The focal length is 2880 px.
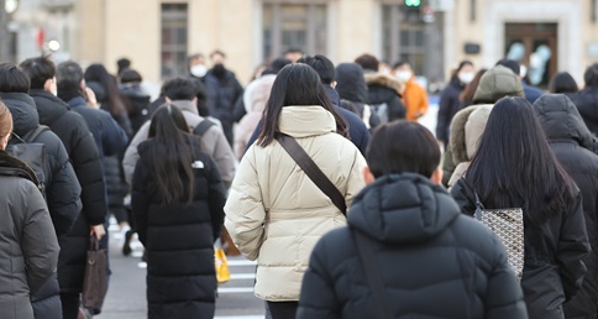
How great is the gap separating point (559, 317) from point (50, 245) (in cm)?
230

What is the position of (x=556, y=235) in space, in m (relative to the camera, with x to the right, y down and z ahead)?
(1.10, 0.33, 12.36)

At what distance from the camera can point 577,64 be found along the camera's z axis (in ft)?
235

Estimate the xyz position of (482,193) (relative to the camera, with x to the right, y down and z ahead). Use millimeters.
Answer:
(778, 144, 12227)

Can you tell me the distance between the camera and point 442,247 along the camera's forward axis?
28.6 feet

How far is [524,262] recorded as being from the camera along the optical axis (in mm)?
12343

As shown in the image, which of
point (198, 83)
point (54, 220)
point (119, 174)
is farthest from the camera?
point (119, 174)

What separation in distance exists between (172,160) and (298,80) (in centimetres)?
524

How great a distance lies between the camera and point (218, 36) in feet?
232

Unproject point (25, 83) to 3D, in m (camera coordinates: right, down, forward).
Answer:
(-1.48, -0.41, 15.56)

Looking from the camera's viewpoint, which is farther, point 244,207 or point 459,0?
point 459,0

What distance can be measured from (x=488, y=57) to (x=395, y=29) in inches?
96.0

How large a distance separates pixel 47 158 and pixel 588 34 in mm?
56916

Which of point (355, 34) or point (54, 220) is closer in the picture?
point (54, 220)

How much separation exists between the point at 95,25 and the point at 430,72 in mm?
10757

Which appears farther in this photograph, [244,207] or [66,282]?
[66,282]

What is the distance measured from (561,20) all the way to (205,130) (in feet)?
166

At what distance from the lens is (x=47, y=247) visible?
12.9 metres

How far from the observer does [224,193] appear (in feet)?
62.3

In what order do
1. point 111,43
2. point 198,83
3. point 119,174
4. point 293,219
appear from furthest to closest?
1. point 111,43
2. point 119,174
3. point 198,83
4. point 293,219

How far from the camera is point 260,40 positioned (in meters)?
71.2

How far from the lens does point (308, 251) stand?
43.3 feet

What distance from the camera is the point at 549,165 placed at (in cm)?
1221
